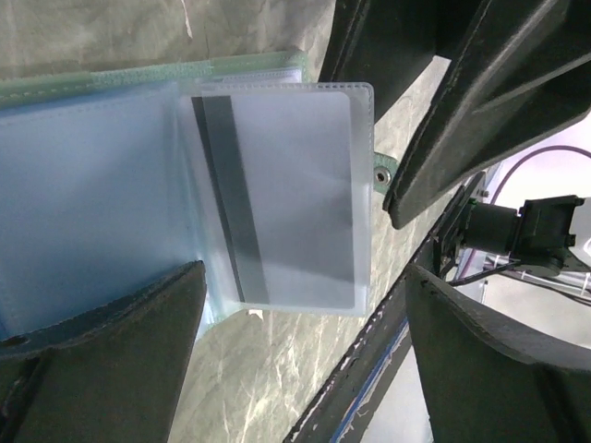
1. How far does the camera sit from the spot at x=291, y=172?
128 millimeters
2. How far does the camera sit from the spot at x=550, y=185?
696 millimeters
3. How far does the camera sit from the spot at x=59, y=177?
106 millimeters
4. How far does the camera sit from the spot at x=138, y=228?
129 millimeters
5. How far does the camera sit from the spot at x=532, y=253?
441 millimeters
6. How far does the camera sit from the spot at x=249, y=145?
127 millimeters
